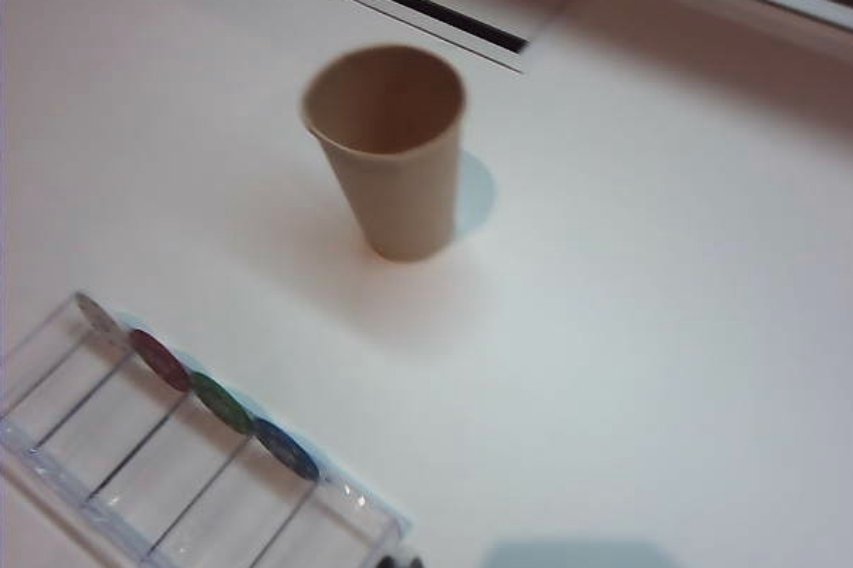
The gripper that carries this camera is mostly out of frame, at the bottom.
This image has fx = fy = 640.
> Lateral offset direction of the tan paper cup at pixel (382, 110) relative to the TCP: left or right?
Left.
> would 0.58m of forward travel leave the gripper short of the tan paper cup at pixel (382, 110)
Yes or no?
No.
